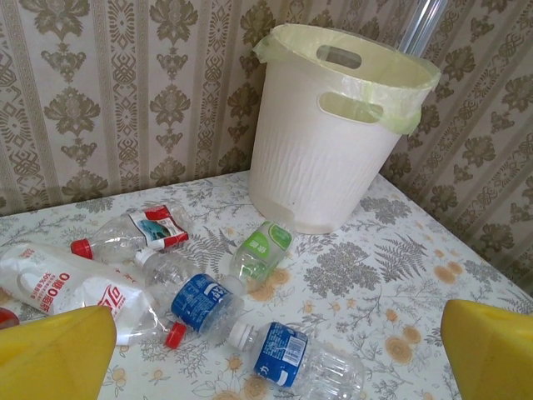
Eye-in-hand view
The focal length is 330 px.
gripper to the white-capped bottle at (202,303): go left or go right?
left

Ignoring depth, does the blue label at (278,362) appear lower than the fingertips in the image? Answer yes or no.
yes

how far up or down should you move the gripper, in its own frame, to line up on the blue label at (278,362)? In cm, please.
down 24.7

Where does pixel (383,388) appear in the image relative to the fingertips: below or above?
below

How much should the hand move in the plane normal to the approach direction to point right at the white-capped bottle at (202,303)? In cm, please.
left 8.3, down 21.0

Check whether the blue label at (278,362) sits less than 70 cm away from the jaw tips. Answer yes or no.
yes

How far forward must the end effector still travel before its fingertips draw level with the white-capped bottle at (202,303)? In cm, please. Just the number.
22.7

